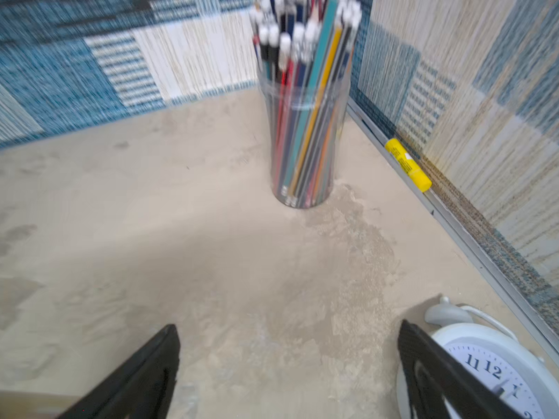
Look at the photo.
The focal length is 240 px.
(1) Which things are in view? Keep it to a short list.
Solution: Pens and pencils, clear cup, yellow cylinder, white dial device, woven backdrop, gripper fingers
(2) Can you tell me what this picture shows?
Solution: A gripper is above a pale, stained surface that holds a clear cup full of pens and pencils, a small yellow cylinder and a round white device with a dial.
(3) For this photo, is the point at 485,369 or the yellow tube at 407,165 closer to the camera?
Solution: The point at 485,369
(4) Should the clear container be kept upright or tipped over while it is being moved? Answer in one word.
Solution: Upright
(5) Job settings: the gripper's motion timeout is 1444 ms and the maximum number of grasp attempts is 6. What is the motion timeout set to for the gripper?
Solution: The gripper's motion timeout is set to 1444 ms.
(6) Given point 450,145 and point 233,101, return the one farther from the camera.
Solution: Point 233,101
